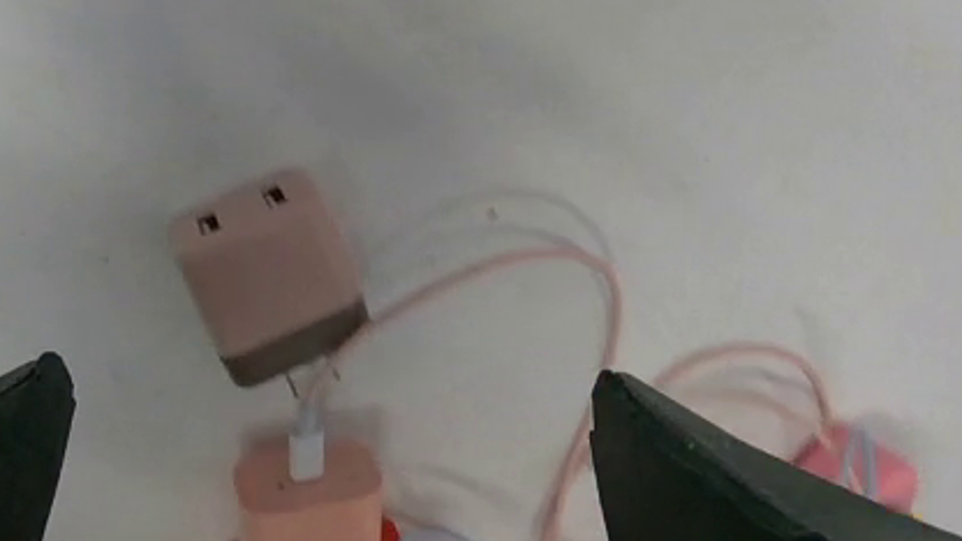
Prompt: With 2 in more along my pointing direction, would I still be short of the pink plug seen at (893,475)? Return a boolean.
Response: true

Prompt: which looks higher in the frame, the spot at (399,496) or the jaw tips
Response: the jaw tips

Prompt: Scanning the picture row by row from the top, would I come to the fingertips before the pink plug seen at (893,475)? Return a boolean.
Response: true

